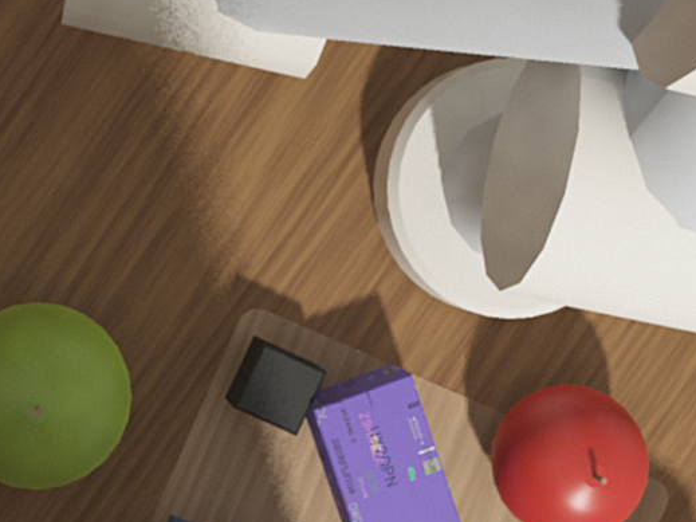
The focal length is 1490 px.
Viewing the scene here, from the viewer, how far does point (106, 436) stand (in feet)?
1.934

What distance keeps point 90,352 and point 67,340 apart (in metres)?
0.010

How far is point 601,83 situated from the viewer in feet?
1.492

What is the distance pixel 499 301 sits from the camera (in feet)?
2.110

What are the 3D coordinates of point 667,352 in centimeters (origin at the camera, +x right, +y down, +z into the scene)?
(14.7, 4.2, 69.7)

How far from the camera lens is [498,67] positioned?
2.091ft

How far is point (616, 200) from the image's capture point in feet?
1.476

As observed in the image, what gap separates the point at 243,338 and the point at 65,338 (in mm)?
99

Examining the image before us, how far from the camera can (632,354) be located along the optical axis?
0.694 meters

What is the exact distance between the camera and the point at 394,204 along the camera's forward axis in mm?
633

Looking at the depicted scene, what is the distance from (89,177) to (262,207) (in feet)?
0.252

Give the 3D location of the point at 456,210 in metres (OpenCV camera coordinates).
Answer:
(0.045, -0.021, 0.622)

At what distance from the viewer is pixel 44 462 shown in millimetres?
578
